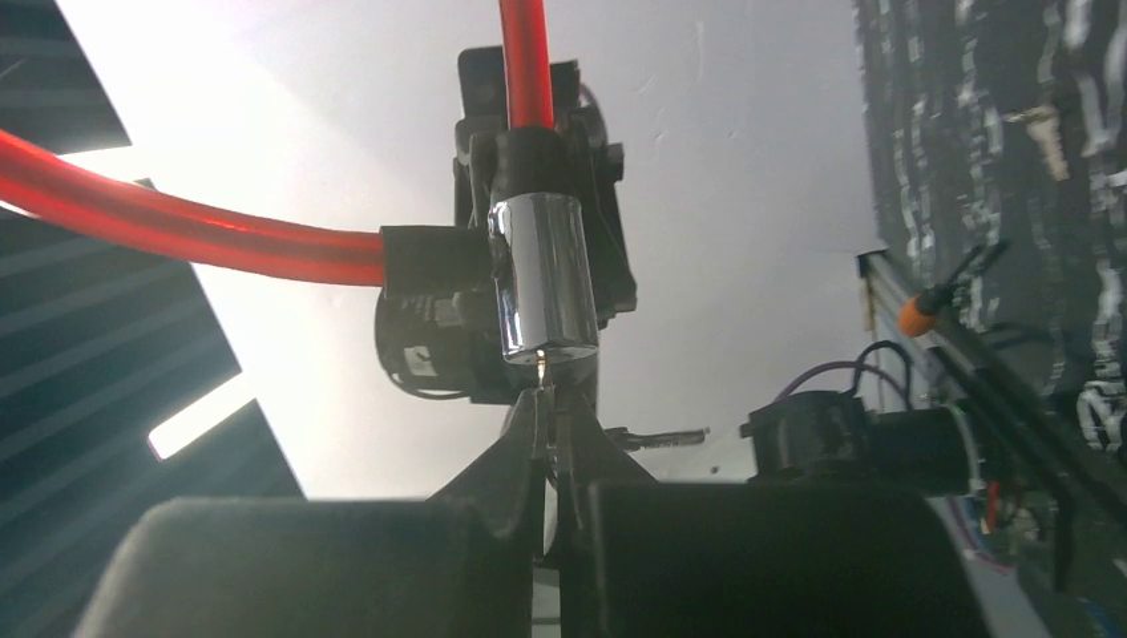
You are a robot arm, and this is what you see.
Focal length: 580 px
(1) Find the depth of the chrome cylinder. (in mm) Roughly is fine.
Solution: In this image, the depth of the chrome cylinder is roughly 145 mm.
(2) Measured side to side, is the chrome cylinder larger than 41 mm? (Y/N)
Solution: N
(3) The chrome cylinder — how long is it? (in mm) Roughly is fine.
Solution: Physically, the chrome cylinder is about 43 mm in length.
